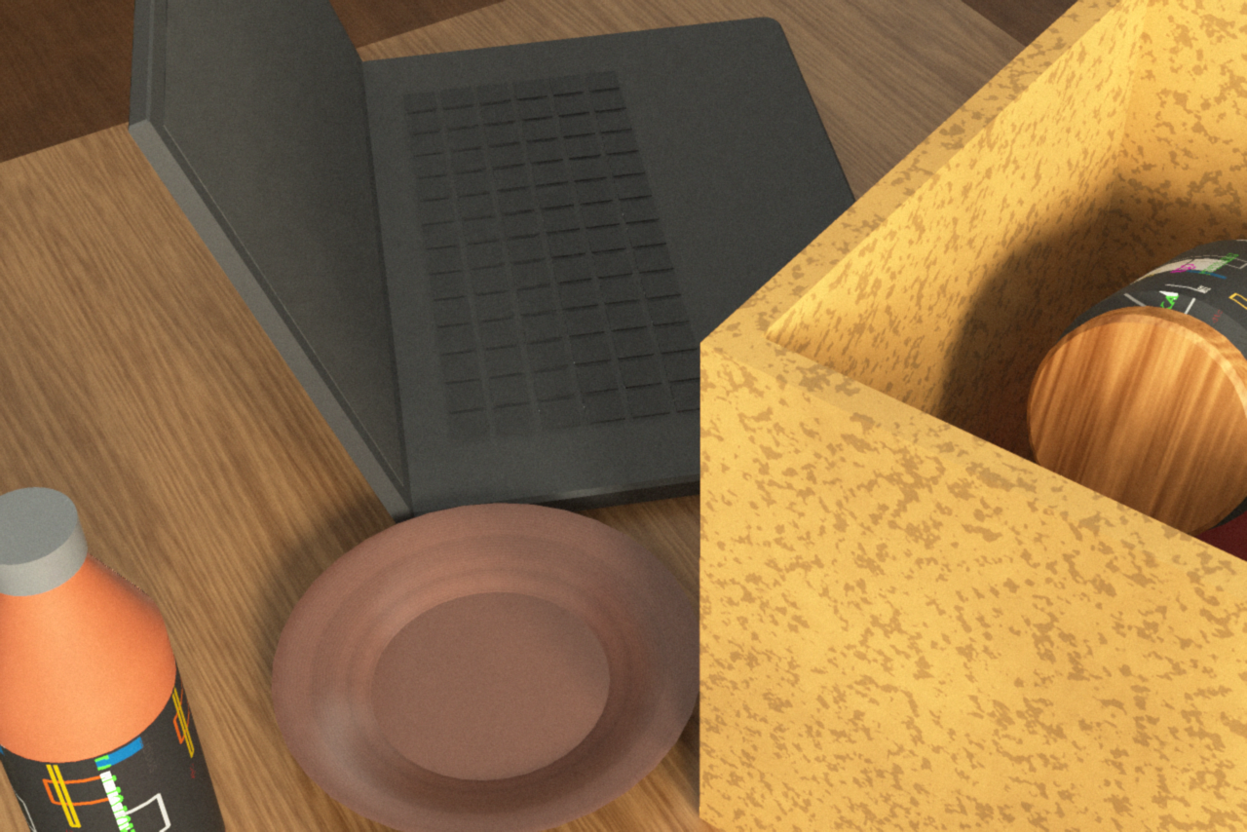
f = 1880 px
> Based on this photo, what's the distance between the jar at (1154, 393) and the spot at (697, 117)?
42.7 centimetres
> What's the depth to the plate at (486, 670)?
70.3 centimetres
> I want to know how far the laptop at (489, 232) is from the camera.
88.4 centimetres
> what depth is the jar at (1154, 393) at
56.8 centimetres
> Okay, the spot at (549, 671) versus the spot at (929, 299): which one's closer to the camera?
the spot at (929, 299)
